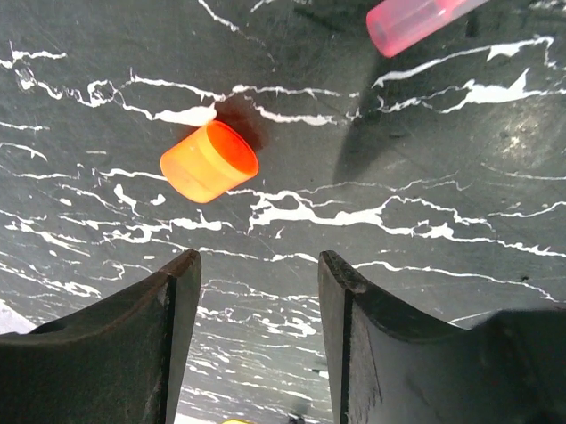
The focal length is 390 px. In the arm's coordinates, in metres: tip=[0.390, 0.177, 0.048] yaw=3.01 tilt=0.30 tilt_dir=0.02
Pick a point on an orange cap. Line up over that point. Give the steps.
Orange cap: at (209, 163)
Where the gripper would land: (280, 198)
Error right in the image ≈ -0.022 m
Error up in the image ≈ 0.030 m
Image right, in the arm's axes = (cos(yaw), sin(yaw)) = (cos(3.01), sin(3.01)) = (-0.991, 0.131)
Image up, in the arm's axes = (-sin(yaw), cos(yaw)) = (-0.131, -0.991)
Move = error right × image right + error up × image up = -0.022 × (-0.991, 0.131) + 0.030 × (-0.131, -0.991) = (0.018, -0.033) m
Goal = tip + move = (0.390, 0.177) + (0.018, -0.033) = (0.408, 0.144) m
Distance to move = √(0.018² + (-0.033)²) = 0.038 m
Lined up to begin with (within 0.02 m)? 0.038 ≥ 0.02, so no
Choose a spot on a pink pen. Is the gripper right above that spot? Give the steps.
Pink pen: at (406, 18)
Where the gripper would land: (280, 198)
Error right in the image ≈ 0.032 m
Error up in the image ≈ 0.086 m
Image right, in the arm's axes = (cos(yaw), sin(yaw)) = (cos(3.01), sin(3.01)) = (-0.991, 0.131)
Image up, in the arm's axes = (-sin(yaw), cos(yaw)) = (-0.131, -0.991)
Move = error right × image right + error up × image up = 0.032 × (-0.991, 0.131) + 0.086 × (-0.131, -0.991) = (-0.043, -0.081) m
Goal = tip + move = (0.390, 0.177) + (-0.043, -0.081) = (0.347, 0.096) m
Distance to move = √((-0.043)² + (-0.081)²) = 0.092 m
Lined up (within 0.02 m)? 0.092 ≥ 0.02, so no
